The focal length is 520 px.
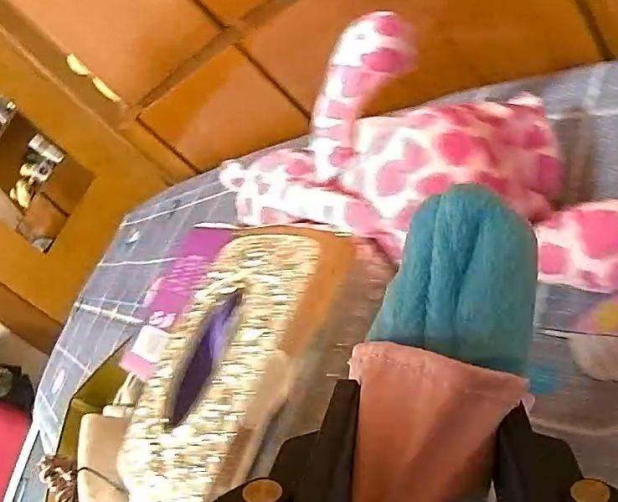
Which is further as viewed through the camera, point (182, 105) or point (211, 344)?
point (182, 105)

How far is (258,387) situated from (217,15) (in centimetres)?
47.7

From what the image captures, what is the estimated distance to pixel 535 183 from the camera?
0.834 ft

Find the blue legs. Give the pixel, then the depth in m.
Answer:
(465, 276), 0.112 m

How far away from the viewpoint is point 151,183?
225.9 centimetres

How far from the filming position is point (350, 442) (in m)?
0.096

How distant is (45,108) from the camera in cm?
195.9

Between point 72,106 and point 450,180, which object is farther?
point 72,106

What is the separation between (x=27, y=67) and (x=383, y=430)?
2.328 metres

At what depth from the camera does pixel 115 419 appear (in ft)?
1.369

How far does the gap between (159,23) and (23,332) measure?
1.734m

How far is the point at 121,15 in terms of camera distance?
2.084 ft

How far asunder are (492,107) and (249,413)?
0.193 meters

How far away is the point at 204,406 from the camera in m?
0.233

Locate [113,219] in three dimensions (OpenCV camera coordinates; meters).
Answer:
(-0.868, -0.133, 2.158)

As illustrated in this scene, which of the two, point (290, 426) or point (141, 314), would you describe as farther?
point (141, 314)

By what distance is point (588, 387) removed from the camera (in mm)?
212

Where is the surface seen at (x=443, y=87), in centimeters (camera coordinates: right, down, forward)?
(12.8, -16.3, 48.1)
